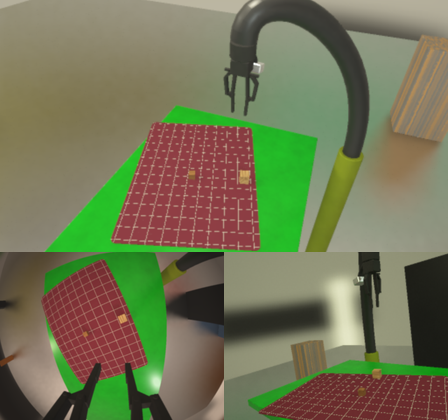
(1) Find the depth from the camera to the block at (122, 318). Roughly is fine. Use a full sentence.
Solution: The photo places the block at (122, 318) at a depth of 35 centimetres.
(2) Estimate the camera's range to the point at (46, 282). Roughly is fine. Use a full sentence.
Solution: The distance from the camera to the point at (46, 282) is 36 centimetres.
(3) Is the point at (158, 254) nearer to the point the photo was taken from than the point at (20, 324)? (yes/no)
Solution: yes
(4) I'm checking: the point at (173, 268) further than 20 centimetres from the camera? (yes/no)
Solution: yes
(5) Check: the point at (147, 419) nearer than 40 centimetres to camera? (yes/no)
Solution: no
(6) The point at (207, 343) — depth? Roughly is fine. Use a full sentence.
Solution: The point at (207, 343) appears at a camera distance of 112 centimetres.
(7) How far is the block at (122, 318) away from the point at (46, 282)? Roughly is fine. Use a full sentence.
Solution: The actual distance between the block at (122, 318) and the point at (46, 282) is close to 48 centimetres.
